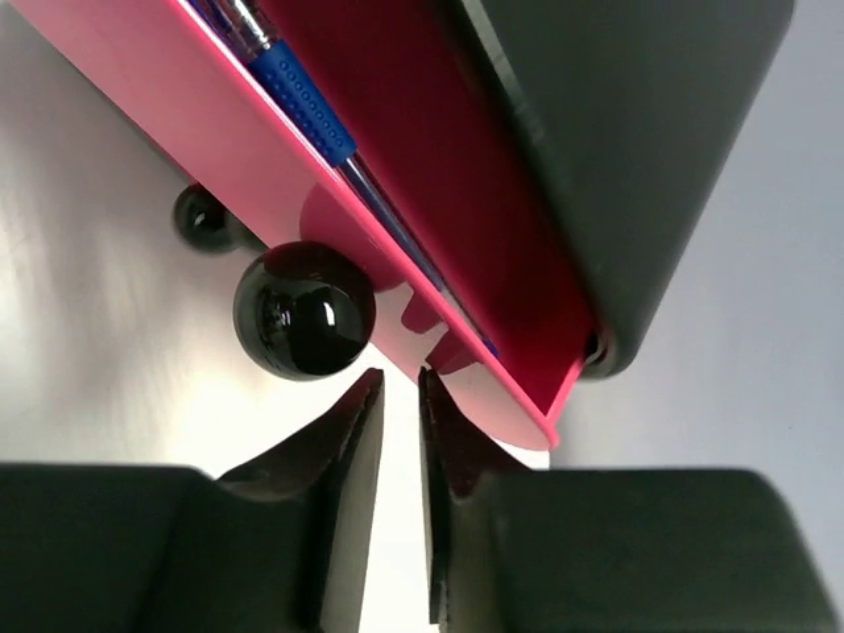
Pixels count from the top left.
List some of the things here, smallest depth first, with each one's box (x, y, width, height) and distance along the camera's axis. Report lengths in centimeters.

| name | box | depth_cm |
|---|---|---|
| black glossy ball | [233, 241, 143, 139] | 11.8 |
| black glossy ball | [173, 183, 64, 70] | 20.0 |

